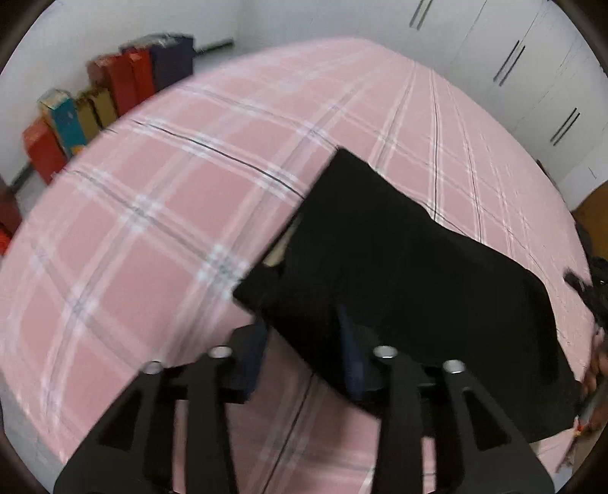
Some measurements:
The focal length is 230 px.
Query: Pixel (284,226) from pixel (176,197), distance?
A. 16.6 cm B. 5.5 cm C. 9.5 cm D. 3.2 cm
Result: C.
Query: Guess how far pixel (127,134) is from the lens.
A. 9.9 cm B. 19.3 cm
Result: B.
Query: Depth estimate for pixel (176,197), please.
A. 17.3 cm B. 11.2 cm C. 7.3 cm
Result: A.
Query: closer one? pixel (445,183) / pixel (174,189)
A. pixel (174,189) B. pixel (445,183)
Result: A.
